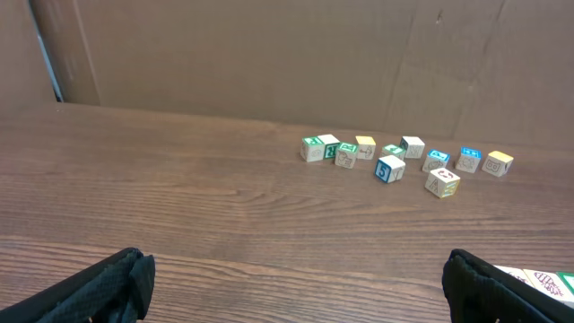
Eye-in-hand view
<question>How far do the fingertips need to slide left or right to match up with the green-edged cube @ (345, 158) (mm)? Use a full sentence.</question>
<answer>Measured left/right from the fingertips, the green-edged cube @ (345, 158) sits 92 millimetres to the right.</answer>
<question>Do you know how far the fingertips are from the cropped cube @ (389, 170) (mm)? Use a full sentence.</question>
<answer>The cropped cube @ (389, 170) is located 375 millimetres from the end effector's fingertips.</answer>
<question>How far is it, along the gripper's heading, from the fingertips to the green-edged cube @ (345, 158) (mm)? Use a full sentence.</question>
<answer>The green-edged cube @ (345, 158) lies ahead of the gripper tips, along the gripper axis, by 356 millimetres.</answer>
